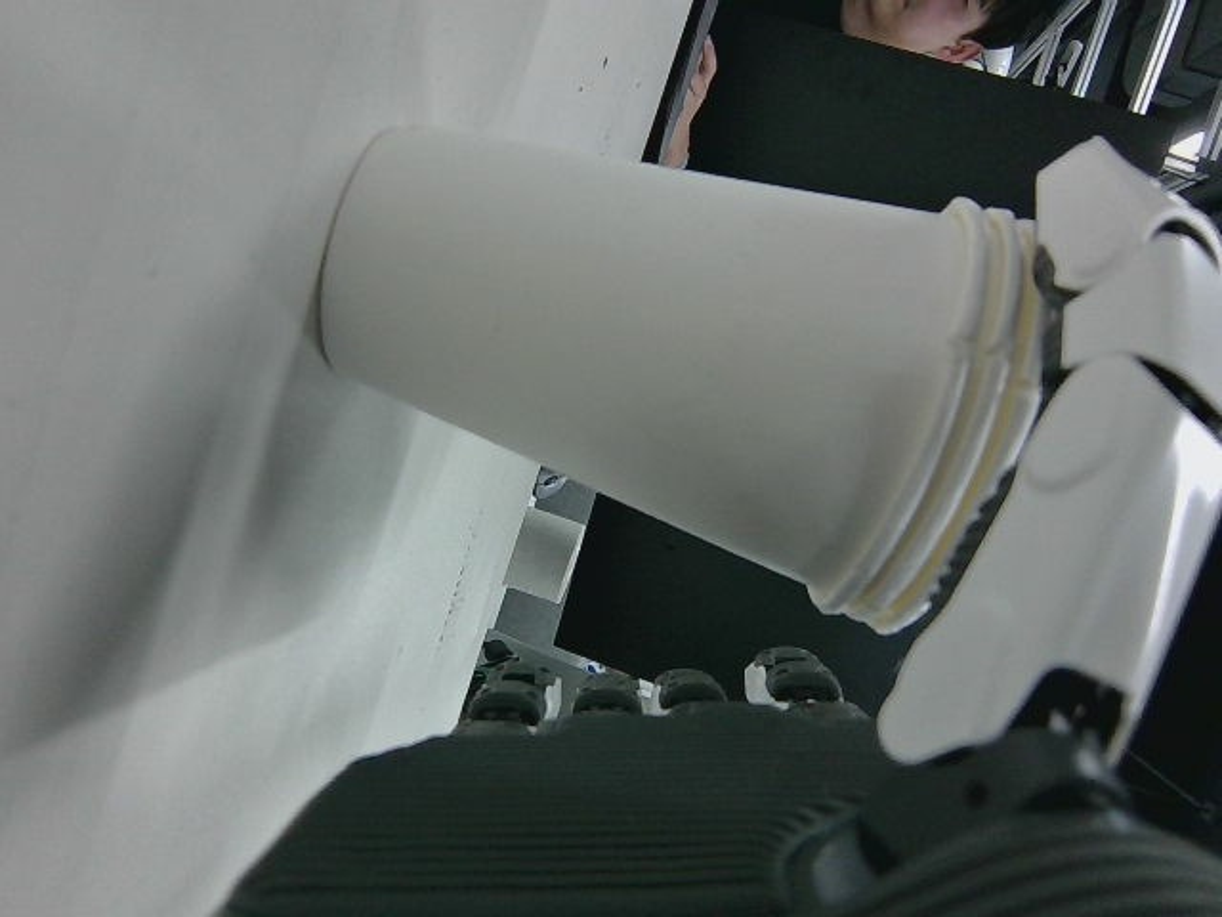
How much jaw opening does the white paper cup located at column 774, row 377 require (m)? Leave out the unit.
0.059
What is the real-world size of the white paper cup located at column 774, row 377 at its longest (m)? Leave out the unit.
0.112
